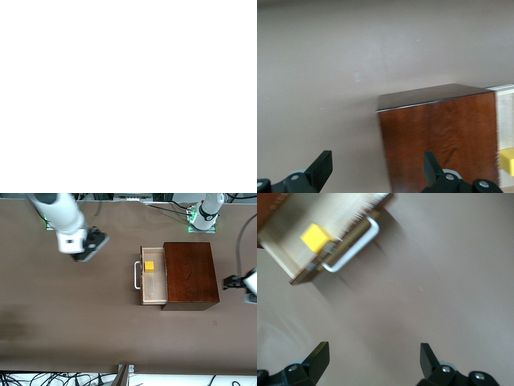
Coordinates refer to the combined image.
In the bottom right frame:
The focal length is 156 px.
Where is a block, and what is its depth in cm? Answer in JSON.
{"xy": [316, 237], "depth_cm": 36.4}
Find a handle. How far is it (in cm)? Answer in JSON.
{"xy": [353, 249], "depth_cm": 38.7}
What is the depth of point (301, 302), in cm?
58.1
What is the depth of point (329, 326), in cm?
57.8
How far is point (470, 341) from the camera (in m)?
0.510
